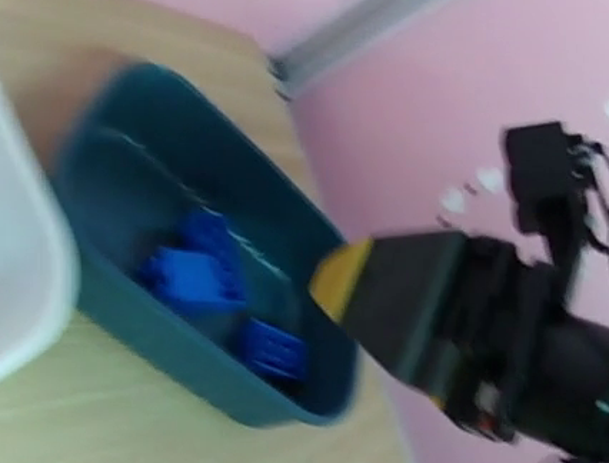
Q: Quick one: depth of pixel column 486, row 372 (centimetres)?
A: ~21.7cm.
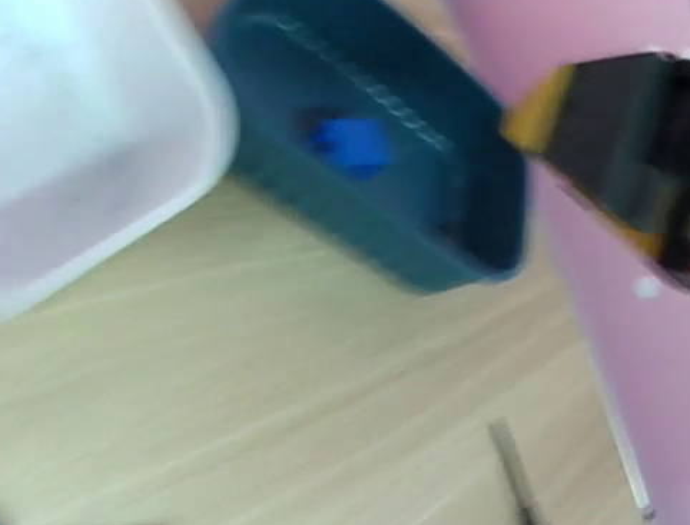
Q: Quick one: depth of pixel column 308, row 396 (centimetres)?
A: ~32.1cm.
